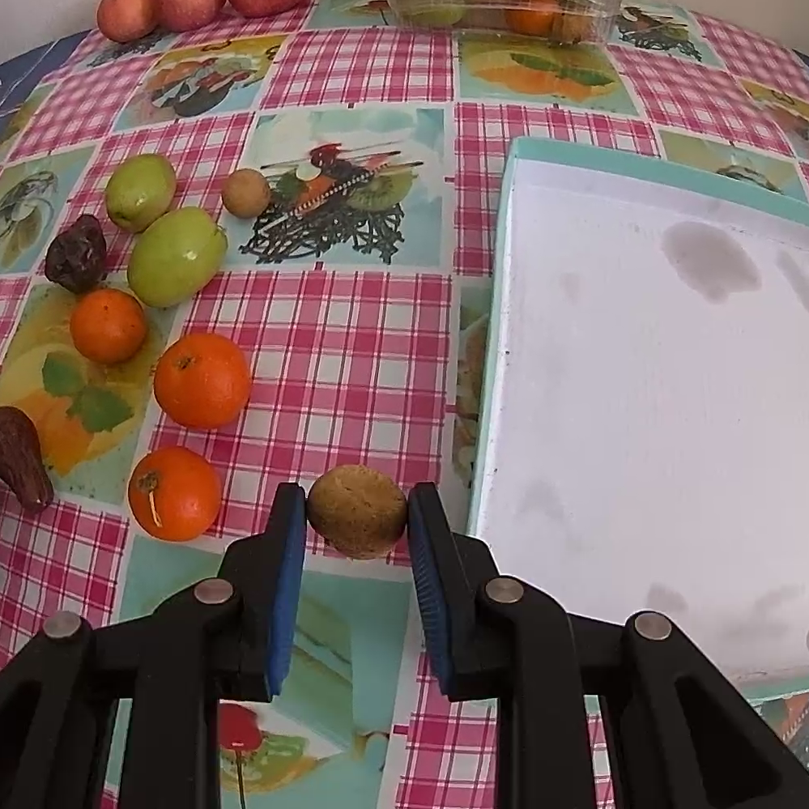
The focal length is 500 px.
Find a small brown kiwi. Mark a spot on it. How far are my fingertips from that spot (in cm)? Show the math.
Where the fingertips would meet: at (354, 507), depth ≈ 12.9 cm
Small brown kiwi: at (355, 502), depth ≈ 11.8 cm
Forward = object depth − fingertip depth = 11.8 − 12.9 = -1.1 cm
Right of the fingertips ≈ 0.0 cm
Down from the fingertips ≈ -0.4 cm
Distance = √(forward² + right² + down²) = √((-1.1)² + 0.0² + (-0.4)²) = 1.2 cm
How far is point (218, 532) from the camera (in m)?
0.18
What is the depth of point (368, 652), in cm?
15.6
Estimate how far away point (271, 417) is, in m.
0.20
